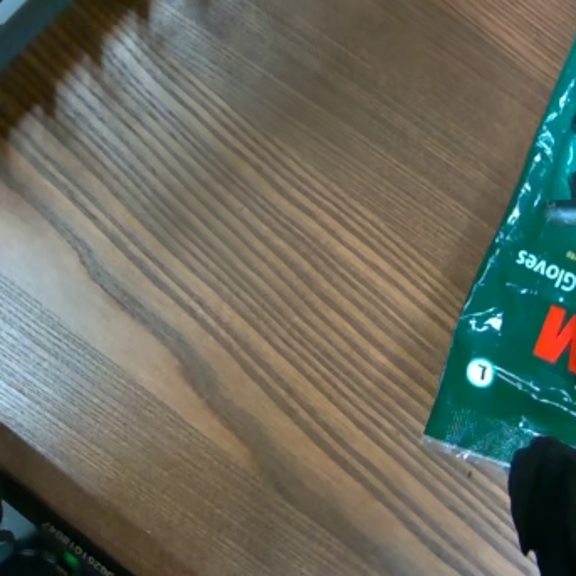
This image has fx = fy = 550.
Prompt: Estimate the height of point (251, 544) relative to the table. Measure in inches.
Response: 0.0 inches

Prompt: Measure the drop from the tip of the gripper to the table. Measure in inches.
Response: 8.0 inches

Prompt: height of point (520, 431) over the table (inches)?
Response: 0.7 inches

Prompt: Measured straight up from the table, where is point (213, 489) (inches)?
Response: 0.0 inches

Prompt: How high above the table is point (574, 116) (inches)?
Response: 0.7 inches

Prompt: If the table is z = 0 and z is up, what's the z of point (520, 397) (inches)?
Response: 0.7 inches

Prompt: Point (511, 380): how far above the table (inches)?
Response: 0.7 inches

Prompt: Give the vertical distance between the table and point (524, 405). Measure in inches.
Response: 0.7 inches

